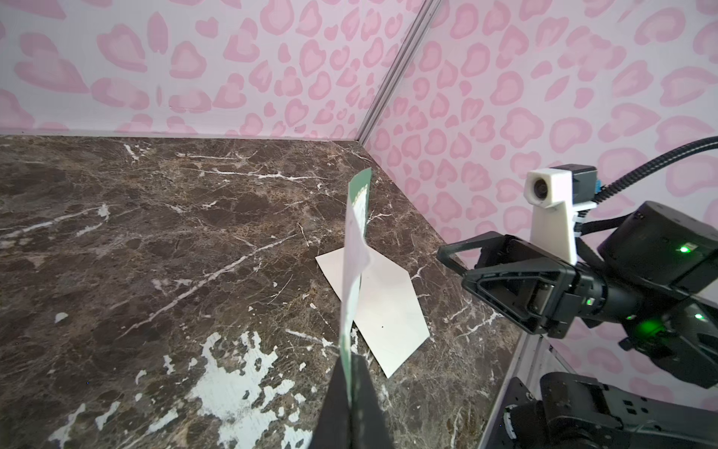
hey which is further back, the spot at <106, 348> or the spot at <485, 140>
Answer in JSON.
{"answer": "spot at <485, 140>"}

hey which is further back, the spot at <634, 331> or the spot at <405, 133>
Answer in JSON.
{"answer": "spot at <405, 133>"}

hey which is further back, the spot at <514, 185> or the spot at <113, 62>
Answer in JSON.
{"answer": "spot at <514, 185>"}

